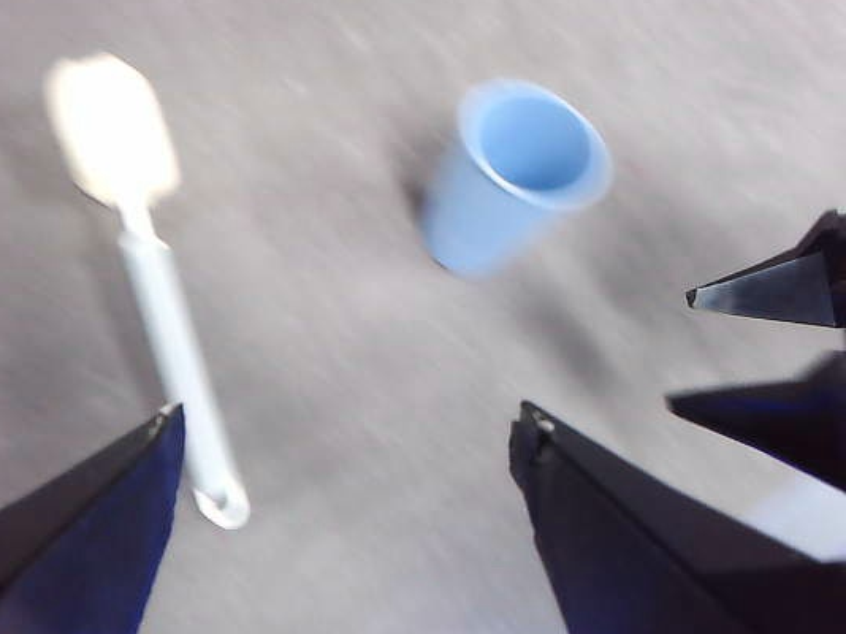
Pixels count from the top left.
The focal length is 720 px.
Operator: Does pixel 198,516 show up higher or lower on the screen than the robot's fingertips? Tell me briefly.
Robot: Pixel 198,516 is lower in the 2D image.
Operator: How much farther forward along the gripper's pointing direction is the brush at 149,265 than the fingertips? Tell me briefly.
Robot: Roughly 27 cm ahead of the tips.
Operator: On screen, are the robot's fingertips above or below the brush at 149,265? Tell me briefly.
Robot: The robot's fingertips appear below the brush at 149,265 in the image.
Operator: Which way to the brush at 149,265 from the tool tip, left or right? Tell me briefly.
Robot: From what I can see, left.
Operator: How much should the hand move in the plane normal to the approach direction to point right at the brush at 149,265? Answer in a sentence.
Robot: Shift 11 cm left and 6 cm down.
